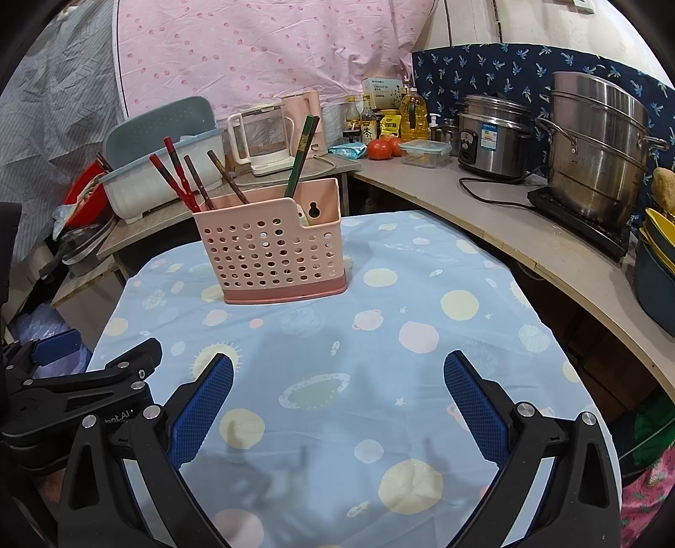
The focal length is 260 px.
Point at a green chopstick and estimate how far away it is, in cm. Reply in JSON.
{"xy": [312, 120], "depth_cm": 22.0}
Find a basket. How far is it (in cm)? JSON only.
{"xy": [265, 257], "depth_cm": 32.4}
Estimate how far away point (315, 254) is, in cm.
33.1
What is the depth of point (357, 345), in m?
0.294
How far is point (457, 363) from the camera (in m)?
0.093
